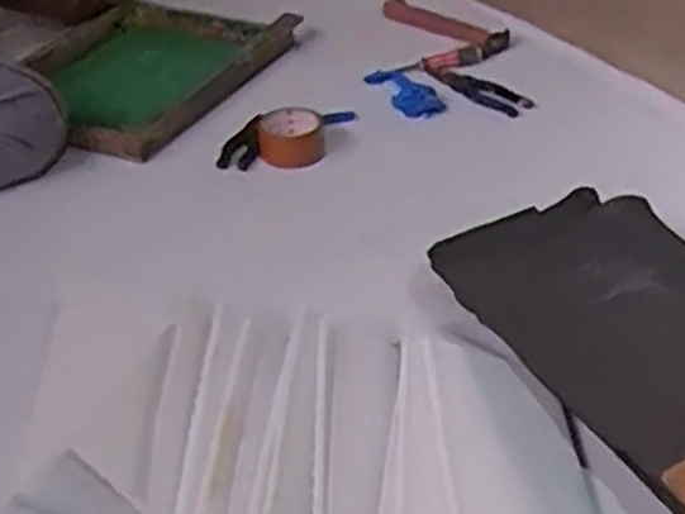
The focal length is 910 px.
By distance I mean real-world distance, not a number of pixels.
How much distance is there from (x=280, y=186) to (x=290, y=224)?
6.5 cm

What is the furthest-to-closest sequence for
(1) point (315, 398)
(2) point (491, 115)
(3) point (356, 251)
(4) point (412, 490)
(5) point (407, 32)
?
(5) point (407, 32) > (2) point (491, 115) > (3) point (356, 251) > (1) point (315, 398) > (4) point (412, 490)

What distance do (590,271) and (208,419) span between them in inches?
16.42

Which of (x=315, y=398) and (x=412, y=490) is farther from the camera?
(x=315, y=398)

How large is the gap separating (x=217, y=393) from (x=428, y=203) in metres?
0.531

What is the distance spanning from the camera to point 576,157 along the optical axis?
4.054ft

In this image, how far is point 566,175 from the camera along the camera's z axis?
120.3cm

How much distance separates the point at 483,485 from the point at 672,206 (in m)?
0.569

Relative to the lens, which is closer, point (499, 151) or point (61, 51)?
point (499, 151)

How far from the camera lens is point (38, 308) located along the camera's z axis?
1.165 meters

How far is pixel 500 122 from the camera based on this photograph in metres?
1.339

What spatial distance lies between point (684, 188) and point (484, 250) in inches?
14.19

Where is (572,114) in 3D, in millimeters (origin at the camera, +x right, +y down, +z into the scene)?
(334, -206, 1314)

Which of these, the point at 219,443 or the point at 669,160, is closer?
the point at 219,443

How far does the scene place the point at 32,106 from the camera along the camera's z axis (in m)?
1.186

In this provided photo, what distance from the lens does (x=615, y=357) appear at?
2.829 ft

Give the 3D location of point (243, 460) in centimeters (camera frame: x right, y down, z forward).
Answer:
(-7.6, 15.7, 70.4)

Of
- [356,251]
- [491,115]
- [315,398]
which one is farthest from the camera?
[491,115]

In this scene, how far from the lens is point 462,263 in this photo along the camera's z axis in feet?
3.112

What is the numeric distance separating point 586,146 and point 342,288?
0.396 metres

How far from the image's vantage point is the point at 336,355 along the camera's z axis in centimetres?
80.3

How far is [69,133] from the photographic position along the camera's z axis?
1253mm

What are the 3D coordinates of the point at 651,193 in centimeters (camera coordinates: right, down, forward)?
(39.5, -8.2, 116.0)
